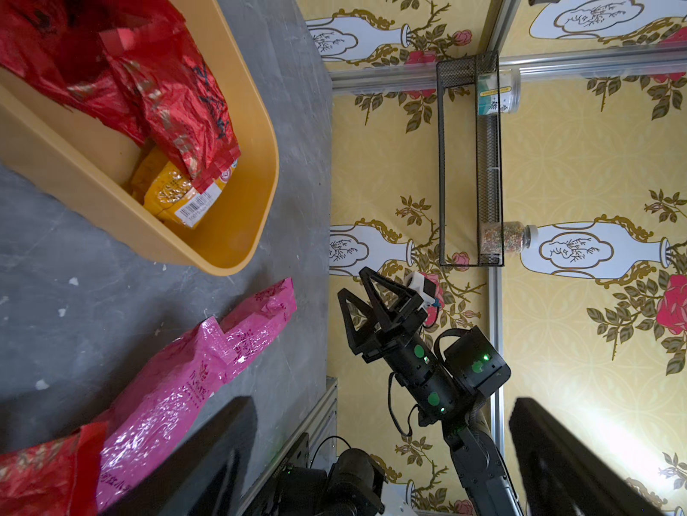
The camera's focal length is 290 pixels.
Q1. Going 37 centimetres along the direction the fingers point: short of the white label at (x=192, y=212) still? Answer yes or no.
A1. No

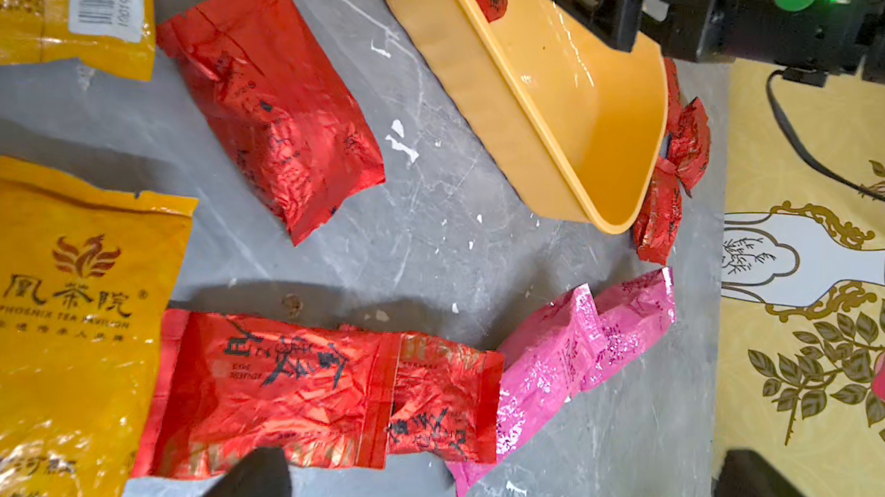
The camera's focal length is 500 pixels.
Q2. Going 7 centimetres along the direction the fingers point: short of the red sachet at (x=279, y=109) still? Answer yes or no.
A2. Yes

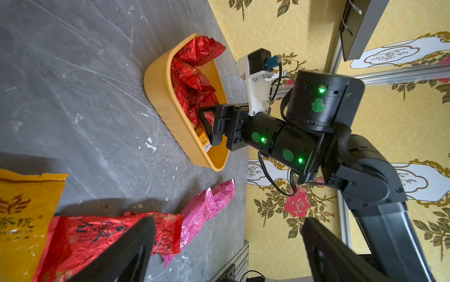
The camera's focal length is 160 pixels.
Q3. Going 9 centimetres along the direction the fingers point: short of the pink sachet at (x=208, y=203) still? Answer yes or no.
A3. Yes

